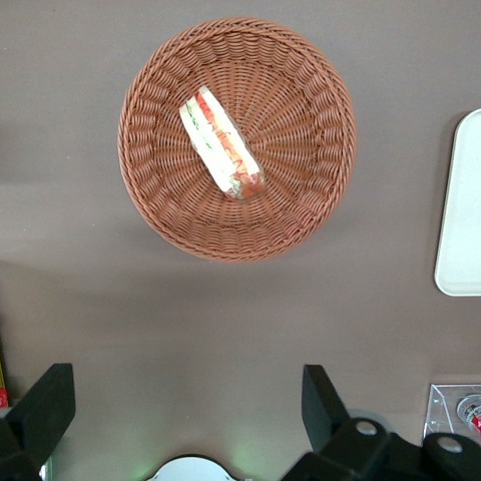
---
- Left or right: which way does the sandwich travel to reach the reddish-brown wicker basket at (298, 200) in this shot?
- Right.
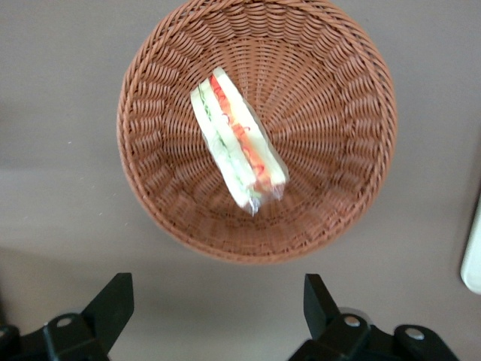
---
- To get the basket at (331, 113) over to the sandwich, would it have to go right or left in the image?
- Left.
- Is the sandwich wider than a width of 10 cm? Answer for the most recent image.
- No.
